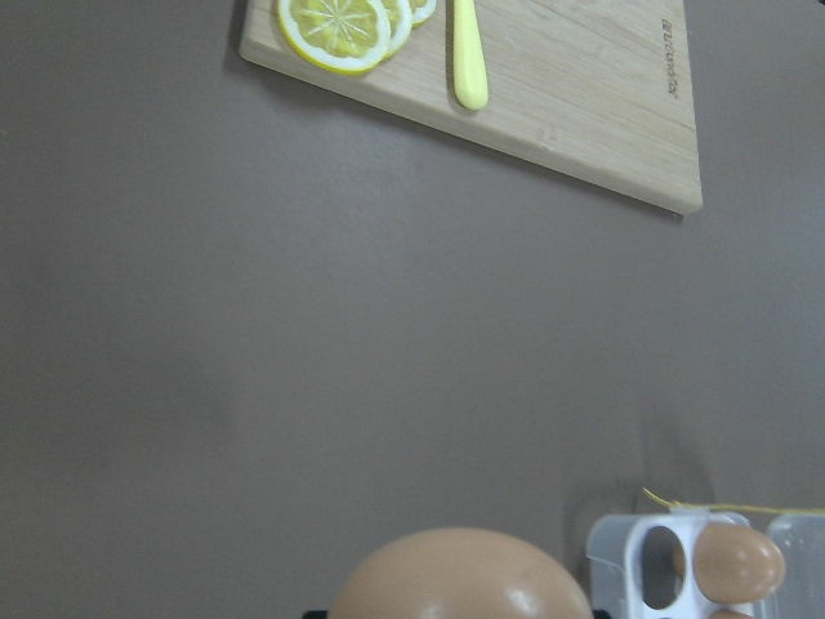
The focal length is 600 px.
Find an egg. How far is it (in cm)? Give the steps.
Position in the image: (440, 573)
Endpoints: (353, 573), (567, 573)
Span in pixels = 567 − 353 = 214 px
Real span ≈ 5.4 cm
Depth = focal length × real span ÷ span in pixels = 600 × 5.4 ÷ 214 = 15.1 cm
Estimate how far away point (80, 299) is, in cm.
24.5
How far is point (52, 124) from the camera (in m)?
0.26
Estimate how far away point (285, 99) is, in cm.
31.2
